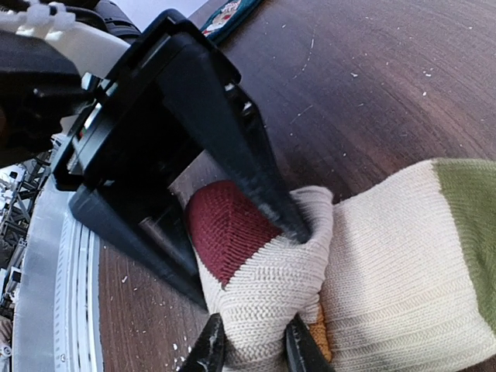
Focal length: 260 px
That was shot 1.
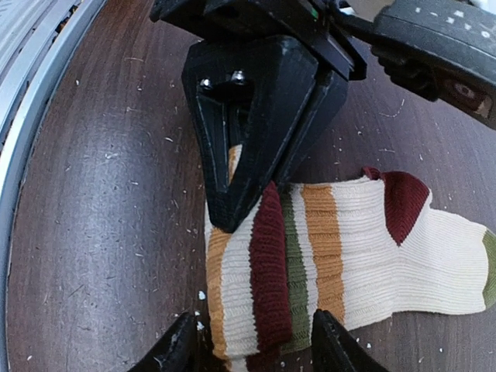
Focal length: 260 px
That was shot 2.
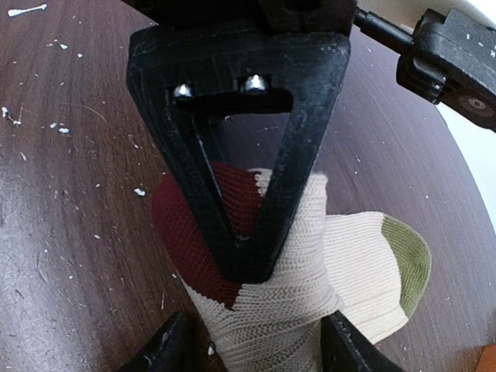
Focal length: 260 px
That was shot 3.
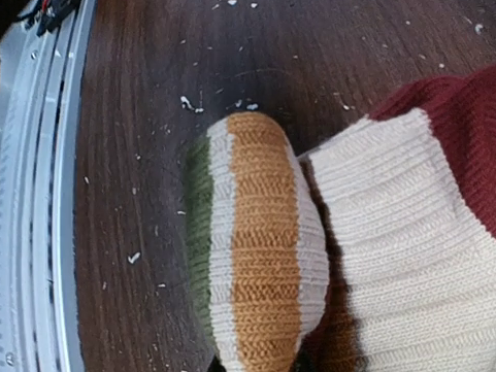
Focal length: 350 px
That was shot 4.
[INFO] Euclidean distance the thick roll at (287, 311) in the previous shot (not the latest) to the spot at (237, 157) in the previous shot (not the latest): 8.6 centimetres
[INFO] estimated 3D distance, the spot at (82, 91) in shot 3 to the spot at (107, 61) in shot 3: 2.8 centimetres
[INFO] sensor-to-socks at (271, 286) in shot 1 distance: 7.8 centimetres
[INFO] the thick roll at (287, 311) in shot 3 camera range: 8.1 centimetres
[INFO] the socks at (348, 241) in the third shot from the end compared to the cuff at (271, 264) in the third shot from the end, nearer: The cuff
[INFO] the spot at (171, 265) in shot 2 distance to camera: 11.7 centimetres
